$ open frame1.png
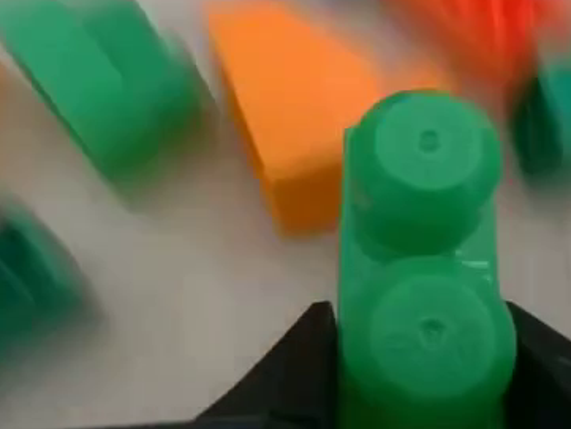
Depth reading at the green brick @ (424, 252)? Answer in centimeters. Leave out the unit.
9.1

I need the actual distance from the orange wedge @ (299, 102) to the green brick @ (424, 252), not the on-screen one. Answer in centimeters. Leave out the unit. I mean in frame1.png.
6.3

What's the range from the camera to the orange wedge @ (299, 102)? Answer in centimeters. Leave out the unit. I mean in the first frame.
13.8

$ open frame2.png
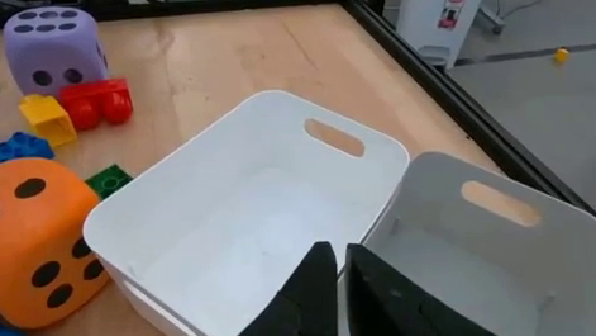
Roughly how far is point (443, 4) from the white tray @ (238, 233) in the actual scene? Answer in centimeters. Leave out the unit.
203.3

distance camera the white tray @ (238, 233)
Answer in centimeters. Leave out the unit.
33.2

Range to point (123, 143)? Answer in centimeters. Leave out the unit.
40.6

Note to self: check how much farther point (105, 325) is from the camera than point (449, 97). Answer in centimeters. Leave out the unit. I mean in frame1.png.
6.5

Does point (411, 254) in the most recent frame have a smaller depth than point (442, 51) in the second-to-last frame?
no

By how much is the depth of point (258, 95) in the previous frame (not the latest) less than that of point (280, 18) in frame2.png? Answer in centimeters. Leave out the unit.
49.6

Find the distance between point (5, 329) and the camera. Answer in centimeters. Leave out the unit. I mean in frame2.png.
25.1

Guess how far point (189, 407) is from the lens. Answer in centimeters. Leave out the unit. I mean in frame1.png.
13.9

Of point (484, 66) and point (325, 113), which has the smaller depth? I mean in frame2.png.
point (325, 113)

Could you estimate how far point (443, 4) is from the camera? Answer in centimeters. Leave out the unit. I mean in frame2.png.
201.9

